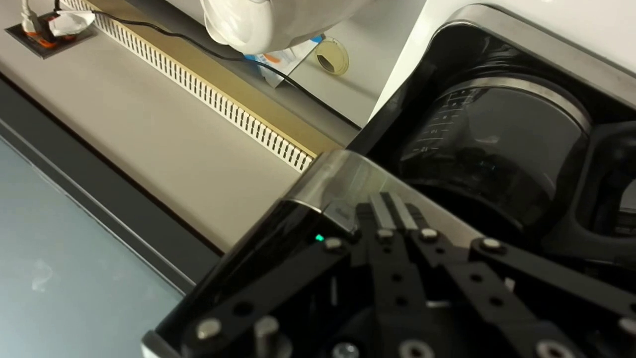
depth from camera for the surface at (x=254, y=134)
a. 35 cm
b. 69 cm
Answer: b
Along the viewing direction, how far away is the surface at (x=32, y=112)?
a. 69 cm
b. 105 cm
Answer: a
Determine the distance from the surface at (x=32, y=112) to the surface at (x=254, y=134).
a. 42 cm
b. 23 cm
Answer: a
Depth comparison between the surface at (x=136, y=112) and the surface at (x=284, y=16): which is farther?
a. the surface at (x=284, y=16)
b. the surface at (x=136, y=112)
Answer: b
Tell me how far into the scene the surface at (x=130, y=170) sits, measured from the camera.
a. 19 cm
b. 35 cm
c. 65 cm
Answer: c
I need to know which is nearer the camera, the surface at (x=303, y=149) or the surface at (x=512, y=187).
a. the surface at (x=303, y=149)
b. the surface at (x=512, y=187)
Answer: b
